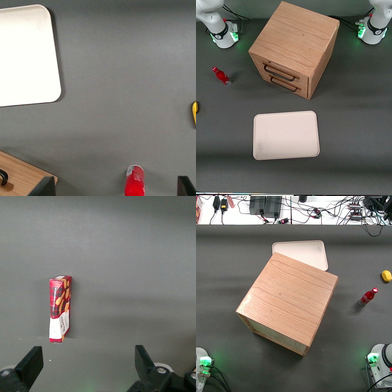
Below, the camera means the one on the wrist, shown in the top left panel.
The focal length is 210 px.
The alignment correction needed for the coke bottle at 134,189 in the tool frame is three centimetres to the right and nineteen centimetres down.
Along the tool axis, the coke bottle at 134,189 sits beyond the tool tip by thirty-three centimetres.
